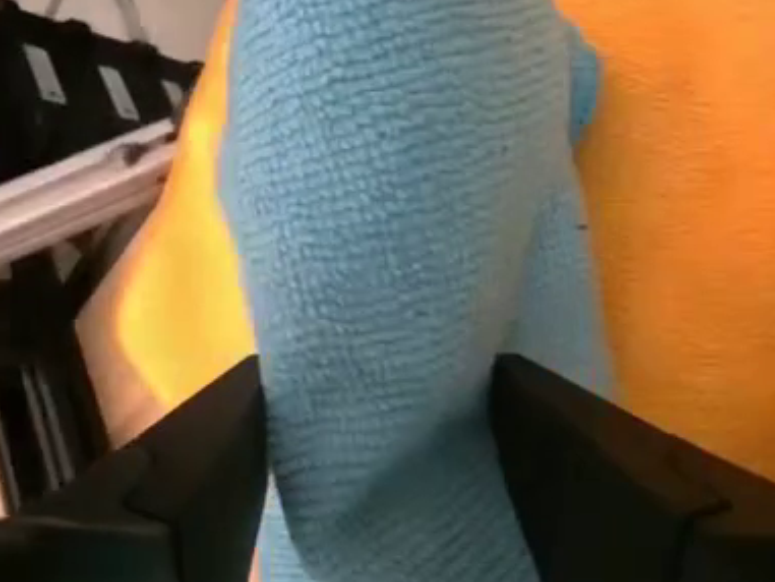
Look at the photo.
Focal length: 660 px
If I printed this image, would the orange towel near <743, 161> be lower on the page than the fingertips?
No
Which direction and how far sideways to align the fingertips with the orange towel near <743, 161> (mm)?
Right by 60 mm
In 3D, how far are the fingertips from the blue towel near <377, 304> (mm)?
24 mm
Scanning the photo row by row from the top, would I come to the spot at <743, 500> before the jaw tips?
No
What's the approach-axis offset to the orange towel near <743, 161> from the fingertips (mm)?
15 mm
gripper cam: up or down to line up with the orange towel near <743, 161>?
Up
